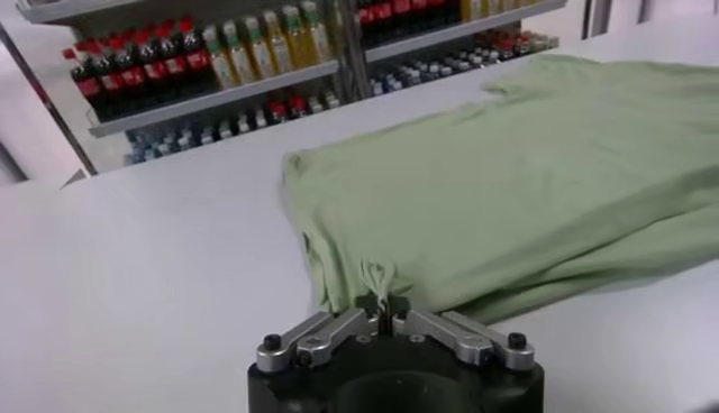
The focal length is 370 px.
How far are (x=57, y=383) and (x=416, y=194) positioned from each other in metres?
0.323

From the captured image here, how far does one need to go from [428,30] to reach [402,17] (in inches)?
4.49

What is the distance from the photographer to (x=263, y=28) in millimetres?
1306

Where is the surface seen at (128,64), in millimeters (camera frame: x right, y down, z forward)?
(-766, -490, 1218)

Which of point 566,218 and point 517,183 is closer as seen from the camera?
point 566,218

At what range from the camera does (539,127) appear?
0.435 metres

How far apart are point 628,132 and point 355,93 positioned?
1.116 meters

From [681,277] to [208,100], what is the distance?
1.365 metres

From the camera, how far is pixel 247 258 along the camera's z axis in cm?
34.2

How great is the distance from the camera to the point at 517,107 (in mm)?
493

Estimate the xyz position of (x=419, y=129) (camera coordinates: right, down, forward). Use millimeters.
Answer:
(80, -110, 494)

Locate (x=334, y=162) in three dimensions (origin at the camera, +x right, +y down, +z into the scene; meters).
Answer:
(-0.031, -0.062, 0.457)

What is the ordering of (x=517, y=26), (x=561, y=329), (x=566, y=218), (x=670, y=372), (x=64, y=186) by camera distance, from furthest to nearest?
(x=517, y=26) → (x=64, y=186) → (x=566, y=218) → (x=561, y=329) → (x=670, y=372)

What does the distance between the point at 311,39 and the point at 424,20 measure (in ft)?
1.460

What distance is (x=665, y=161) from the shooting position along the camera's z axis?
309 mm

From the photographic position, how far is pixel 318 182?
42.2 centimetres

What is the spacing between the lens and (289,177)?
436 millimetres

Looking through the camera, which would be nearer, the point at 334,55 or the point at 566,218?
the point at 566,218

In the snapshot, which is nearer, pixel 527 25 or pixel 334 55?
pixel 334 55

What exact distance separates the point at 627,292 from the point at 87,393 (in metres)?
0.373

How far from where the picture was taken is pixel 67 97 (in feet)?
5.134

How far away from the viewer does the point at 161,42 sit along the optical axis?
122.5cm

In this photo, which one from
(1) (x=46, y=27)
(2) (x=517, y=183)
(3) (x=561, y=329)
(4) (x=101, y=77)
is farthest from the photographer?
(1) (x=46, y=27)
